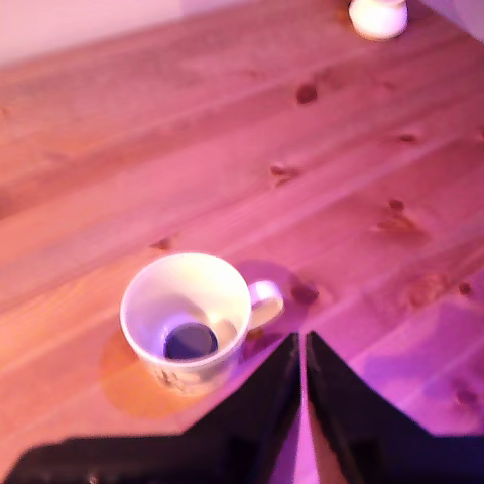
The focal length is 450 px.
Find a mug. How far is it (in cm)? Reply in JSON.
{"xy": [194, 287], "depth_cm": 34.8}
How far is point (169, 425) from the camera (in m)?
0.328
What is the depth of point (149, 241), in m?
0.415
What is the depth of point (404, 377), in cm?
36.7
